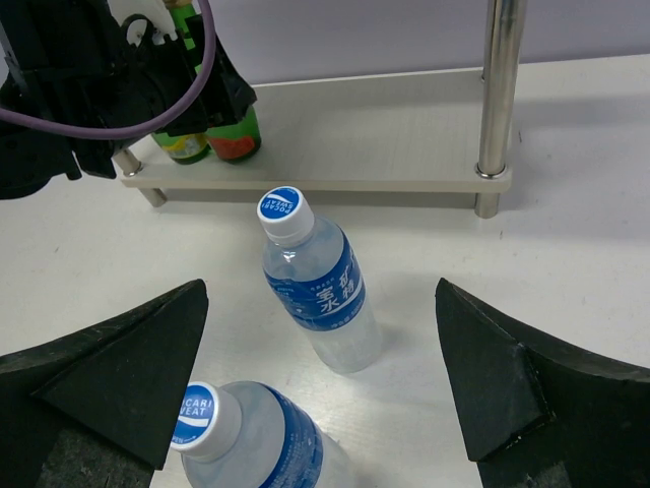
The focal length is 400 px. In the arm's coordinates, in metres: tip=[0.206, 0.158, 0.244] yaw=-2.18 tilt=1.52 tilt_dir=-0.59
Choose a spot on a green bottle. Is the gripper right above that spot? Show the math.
Green bottle: pixel (236, 142)
Going straight down, the gripper lands at: (397, 431)
Offset right in the picture ≈ -0.152 m
Offset up in the picture ≈ 0.300 m
Picture right, in the arm's axes = (cos(yaw), sin(yaw)) = (cos(-2.18), sin(-2.18)) = (-0.572, -0.820)
Picture up, in the arm's axes = (-sin(yaw), cos(yaw)) = (0.820, -0.572)
Move = offset right * picture right + offset up * picture up = -0.152 * (-0.572, -0.820) + 0.300 * (0.820, -0.572) = (0.333, -0.047) m
Target = tip + move = (0.206, 0.158) + (0.333, -0.047) = (0.539, 0.111) m
Length of the move = sqrt(0.333^2 + (-0.047)^2) = 0.336 m
Lined up (within 0.02 m)? 0.336 >= 0.02, so no
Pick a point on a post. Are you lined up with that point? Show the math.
Post: pixel (504, 40)
Going straight down, the gripper lands at: (397, 431)
Offset right in the picture ≈ 0.122 m
Offset up in the picture ≈ 0.222 m
Picture right, in the arm's axes = (cos(yaw), sin(yaw)) = (cos(-2.18), sin(-2.18)) = (-0.572, -0.820)
Picture up, in the arm's axes = (-sin(yaw), cos(yaw)) = (0.820, -0.572)
Move = offset right * picture right + offset up * picture up = 0.122 * (-0.572, -0.820) + 0.222 * (0.820, -0.572) = (0.112, -0.227) m
Target = tip + move = (0.206, 0.158) + (0.112, -0.227) = (0.318, -0.069) m
Length of the move = sqrt(0.112^2 + (-0.227)^2) = 0.253 m
Lined up (within 0.02 m)? 0.253 >= 0.02, so no
